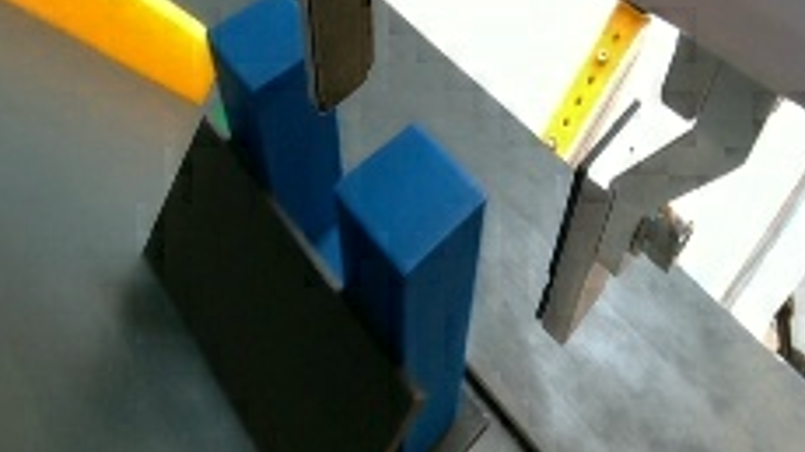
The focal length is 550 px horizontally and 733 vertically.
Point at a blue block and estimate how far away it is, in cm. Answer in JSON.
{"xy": [407, 218], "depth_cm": 14.4}
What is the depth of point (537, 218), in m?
0.468
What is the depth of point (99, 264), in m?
0.191
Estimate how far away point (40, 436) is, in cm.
12.8
